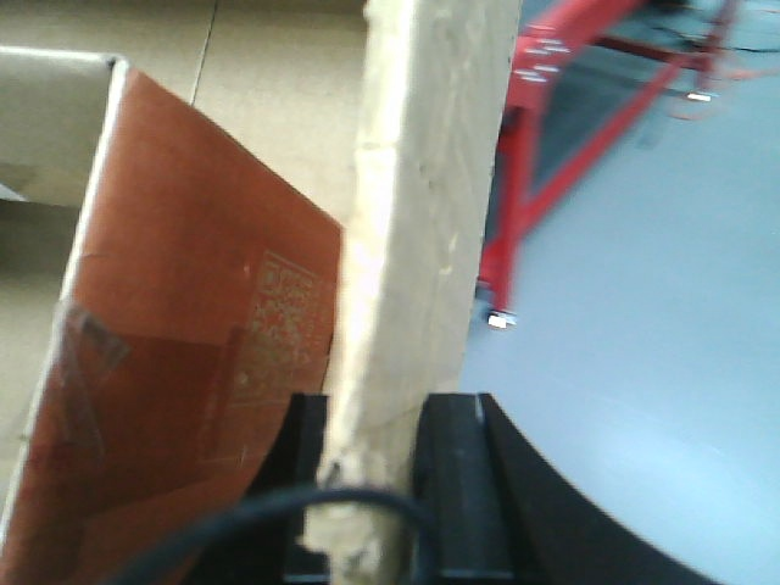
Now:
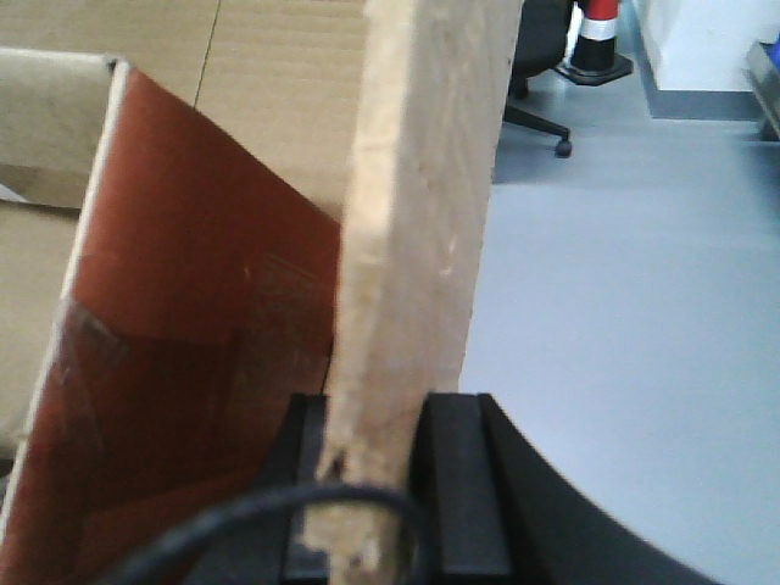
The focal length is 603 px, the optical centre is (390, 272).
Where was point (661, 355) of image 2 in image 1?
[661, 354]
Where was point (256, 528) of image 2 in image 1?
on the gripper
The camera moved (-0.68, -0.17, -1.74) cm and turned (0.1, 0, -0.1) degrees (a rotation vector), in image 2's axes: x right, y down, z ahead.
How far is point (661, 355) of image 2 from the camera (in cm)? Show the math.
In image 1: (661, 354)
Lens distortion: small
Corrected for the turn = (661, 354) rotated by (-0.1, 0, 0.1) degrees = (661, 356)
Parallax in y = 356 - 355 = 1 px, too small to triangulate
Estimated depth ≈ 114.5 cm
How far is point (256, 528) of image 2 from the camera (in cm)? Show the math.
In image 1: it moves with the camera, so can't triangulate
Estimated depth ≈ 7.5 cm
